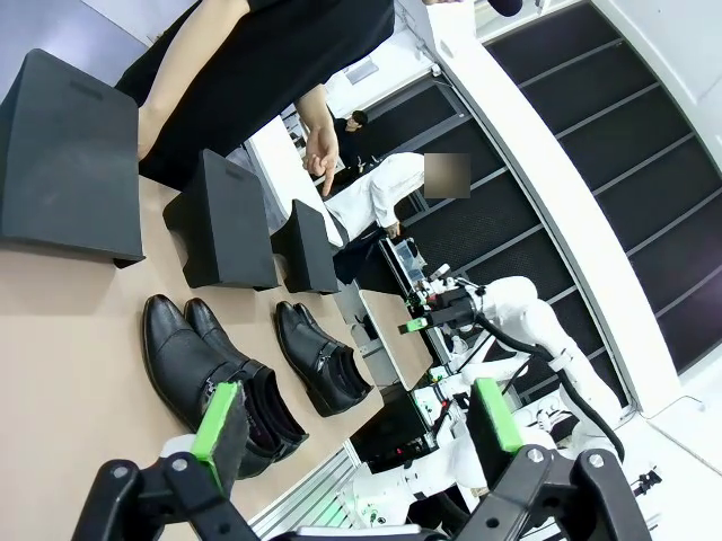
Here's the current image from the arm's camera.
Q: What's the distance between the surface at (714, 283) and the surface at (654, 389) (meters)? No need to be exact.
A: 1.4
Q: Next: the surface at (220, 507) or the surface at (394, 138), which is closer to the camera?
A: surface at (220, 507)
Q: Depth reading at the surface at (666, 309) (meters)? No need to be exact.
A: 3.5
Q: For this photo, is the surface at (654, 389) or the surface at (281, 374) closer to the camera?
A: surface at (281, 374)
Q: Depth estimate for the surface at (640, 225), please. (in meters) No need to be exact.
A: 3.7
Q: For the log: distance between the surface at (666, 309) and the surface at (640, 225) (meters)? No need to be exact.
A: 1.0
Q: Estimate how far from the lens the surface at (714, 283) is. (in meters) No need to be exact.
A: 3.3
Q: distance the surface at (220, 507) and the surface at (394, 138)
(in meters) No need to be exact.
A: 5.4
